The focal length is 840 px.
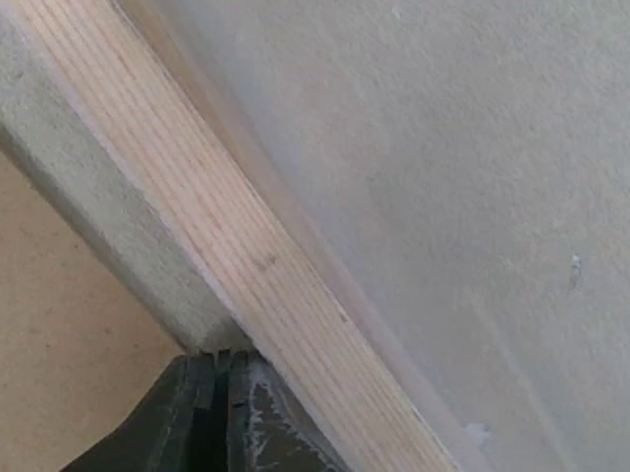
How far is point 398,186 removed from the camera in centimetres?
15.3

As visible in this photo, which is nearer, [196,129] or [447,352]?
[196,129]

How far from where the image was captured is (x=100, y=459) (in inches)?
3.71

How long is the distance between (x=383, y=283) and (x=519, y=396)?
0.118 feet

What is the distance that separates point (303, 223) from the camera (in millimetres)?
152

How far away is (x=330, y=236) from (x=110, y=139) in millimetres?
46

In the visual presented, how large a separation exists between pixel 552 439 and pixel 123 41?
111 millimetres

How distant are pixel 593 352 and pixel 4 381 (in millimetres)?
111

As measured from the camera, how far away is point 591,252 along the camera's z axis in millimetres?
161

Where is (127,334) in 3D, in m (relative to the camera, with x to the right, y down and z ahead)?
(-0.034, 0.018, 0.148)

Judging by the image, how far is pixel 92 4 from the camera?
0.124 meters

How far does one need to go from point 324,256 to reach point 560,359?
0.051m

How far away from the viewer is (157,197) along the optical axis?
130 millimetres

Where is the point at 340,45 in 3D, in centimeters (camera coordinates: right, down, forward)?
(0.4, -3.3, 14.7)

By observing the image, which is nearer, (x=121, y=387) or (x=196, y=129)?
(x=196, y=129)

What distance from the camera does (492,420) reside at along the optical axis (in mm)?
165

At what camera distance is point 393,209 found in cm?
15.4

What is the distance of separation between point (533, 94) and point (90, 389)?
0.315ft

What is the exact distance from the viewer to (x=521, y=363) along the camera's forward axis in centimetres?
16.4

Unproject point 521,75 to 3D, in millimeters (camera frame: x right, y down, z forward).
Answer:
(37, -29, 153)
